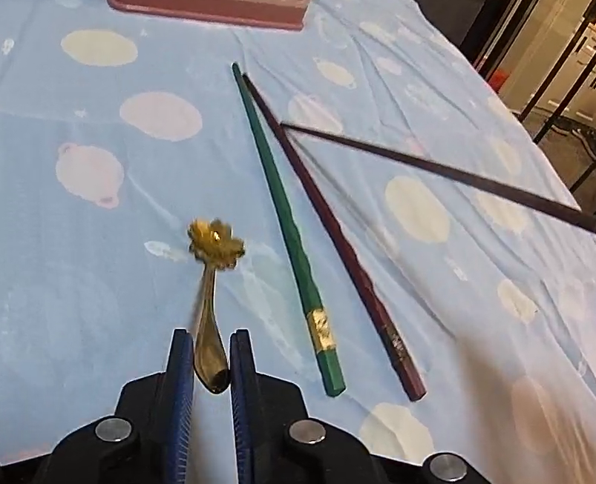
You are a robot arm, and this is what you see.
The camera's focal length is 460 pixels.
- Checking: how far is the spot at (156, 451) from the spot at (220, 457), in centimeters? Digits only.
= 9.2
- How far from the camera would you say the spot at (81, 399) is, in centimeters? Digits only.
= 14.6
- How far away does the spot at (205, 135) sit from the point where this was shot, in centimeters? Digits only.
= 25.8
- Taking the spot at (156, 451) as the reference, how far behind it is the spot at (506, 385) in depth, in centimeters? Digits only.
= 16.3
- depth from camera for the spot at (191, 320)
(in centimeters) Digits only.
= 18.5
- Camera distance of the spot at (28, 336), in centimeters? Digits only.
= 15.0
- From the camera, how far is the spot at (220, 457), in centimeters? Digits only.
= 15.5
